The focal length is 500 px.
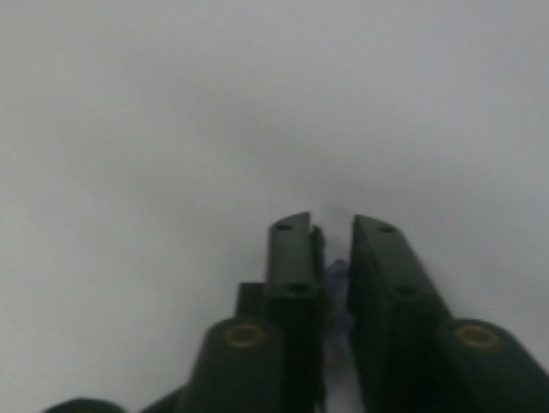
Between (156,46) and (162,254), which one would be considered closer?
(162,254)

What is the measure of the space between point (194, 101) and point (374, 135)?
4.8 centimetres

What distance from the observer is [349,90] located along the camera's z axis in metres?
0.14

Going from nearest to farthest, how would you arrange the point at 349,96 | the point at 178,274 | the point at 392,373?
the point at 392,373
the point at 178,274
the point at 349,96

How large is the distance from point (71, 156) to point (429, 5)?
11.1cm

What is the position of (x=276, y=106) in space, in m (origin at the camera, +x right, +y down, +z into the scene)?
(0.001, -0.027, 0.134)

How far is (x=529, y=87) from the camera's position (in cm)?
13.9

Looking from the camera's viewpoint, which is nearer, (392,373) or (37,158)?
(392,373)

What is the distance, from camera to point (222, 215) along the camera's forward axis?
0.12 meters

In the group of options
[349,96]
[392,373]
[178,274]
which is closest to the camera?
[392,373]

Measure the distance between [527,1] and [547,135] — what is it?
0.156 feet

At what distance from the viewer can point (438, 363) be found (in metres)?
0.07

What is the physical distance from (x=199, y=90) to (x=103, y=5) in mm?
41

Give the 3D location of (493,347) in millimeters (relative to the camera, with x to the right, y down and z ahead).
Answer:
(30, 20, 67)

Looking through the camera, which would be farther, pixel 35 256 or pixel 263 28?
pixel 263 28

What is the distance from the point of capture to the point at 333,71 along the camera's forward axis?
0.14 meters

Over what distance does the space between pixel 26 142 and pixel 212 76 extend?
2.01 inches

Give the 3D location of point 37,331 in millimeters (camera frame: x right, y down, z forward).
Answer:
(-52, 28, 108)

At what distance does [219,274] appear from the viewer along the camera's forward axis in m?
0.11

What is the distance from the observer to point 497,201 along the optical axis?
125 mm

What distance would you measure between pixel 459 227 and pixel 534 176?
26 millimetres

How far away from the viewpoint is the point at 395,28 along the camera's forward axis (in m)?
0.15

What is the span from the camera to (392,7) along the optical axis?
0.15m
